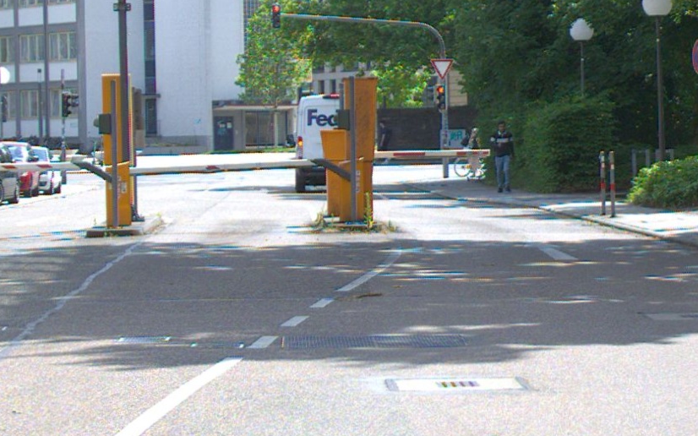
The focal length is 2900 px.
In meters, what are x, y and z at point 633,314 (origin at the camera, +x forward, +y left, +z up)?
(22.52, -2.21, -0.75)

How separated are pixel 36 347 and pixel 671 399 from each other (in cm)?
552

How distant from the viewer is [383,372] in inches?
707

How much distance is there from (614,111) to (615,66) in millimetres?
5932

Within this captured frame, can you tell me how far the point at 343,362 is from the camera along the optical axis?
60.8 feet

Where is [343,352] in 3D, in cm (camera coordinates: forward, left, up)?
(1925, 4, -89)

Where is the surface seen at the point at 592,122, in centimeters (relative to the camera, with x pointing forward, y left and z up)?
(6523, -550, 214)

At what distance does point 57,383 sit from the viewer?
16.9 metres

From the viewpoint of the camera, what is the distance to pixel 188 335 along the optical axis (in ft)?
68.6

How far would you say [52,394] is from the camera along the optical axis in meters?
16.4

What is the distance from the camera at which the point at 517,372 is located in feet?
58.5

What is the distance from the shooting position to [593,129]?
214 feet

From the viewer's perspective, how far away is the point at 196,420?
14.8m

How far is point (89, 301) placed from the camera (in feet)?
81.7
